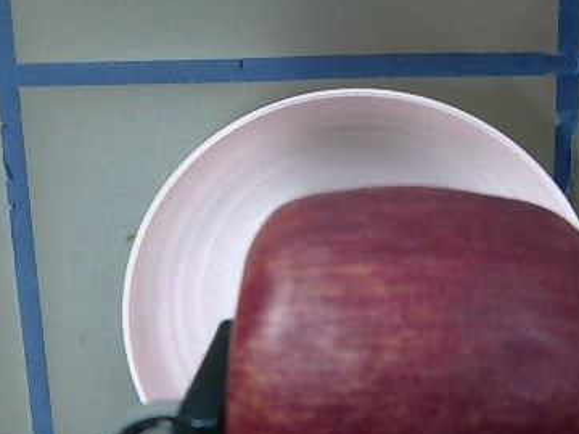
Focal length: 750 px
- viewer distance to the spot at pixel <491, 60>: 12 inches.
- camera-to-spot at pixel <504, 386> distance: 4 inches.
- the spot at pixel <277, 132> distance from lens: 12 inches.
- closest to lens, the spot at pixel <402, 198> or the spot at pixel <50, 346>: The spot at pixel <402, 198>.
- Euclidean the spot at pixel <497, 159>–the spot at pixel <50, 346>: 9 inches.
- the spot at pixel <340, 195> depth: 5 inches.
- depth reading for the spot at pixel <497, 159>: 12 inches.
